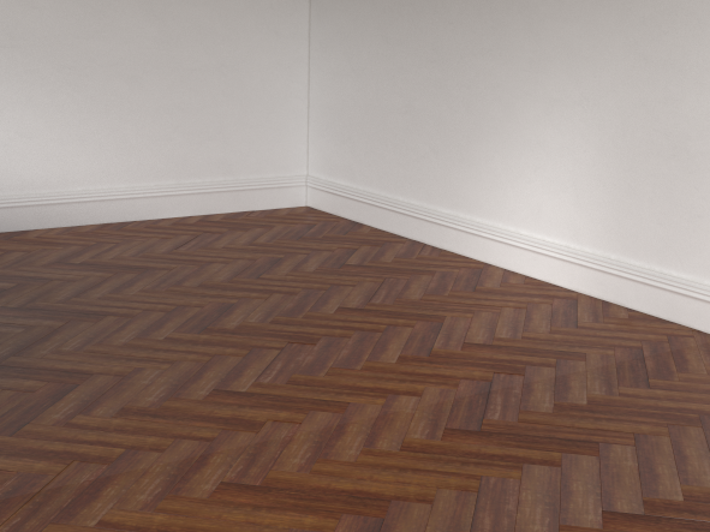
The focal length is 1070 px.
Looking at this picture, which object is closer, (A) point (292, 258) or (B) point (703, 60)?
(B) point (703, 60)

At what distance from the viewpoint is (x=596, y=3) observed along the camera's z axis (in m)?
5.82

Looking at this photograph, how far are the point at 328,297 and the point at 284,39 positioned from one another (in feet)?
9.78

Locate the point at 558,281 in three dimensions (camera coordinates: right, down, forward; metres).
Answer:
(1.19, 0.09, 6.22)

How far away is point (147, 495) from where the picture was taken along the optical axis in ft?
11.1

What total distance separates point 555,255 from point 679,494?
9.32 ft

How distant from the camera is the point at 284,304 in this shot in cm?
565

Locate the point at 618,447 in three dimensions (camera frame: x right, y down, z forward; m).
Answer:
(0.97, 0.67, 3.87)

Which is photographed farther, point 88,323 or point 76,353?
point 88,323

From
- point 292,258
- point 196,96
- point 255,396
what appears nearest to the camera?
point 255,396

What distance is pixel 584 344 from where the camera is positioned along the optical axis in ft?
16.8

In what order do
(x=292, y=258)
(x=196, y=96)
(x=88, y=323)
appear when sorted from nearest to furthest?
(x=88, y=323) → (x=292, y=258) → (x=196, y=96)

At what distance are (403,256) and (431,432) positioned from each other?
9.74 feet

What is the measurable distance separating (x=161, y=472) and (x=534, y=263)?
3.39m

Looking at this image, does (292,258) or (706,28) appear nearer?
(706,28)

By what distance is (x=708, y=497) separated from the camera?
11.4ft

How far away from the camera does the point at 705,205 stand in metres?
5.33

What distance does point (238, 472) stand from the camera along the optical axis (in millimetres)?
3567

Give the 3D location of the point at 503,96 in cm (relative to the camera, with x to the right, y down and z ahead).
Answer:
(90, -101, 649)

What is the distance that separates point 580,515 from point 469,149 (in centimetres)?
381

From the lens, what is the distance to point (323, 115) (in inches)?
323

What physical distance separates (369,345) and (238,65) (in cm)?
360

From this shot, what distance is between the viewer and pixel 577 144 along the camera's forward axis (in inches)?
237
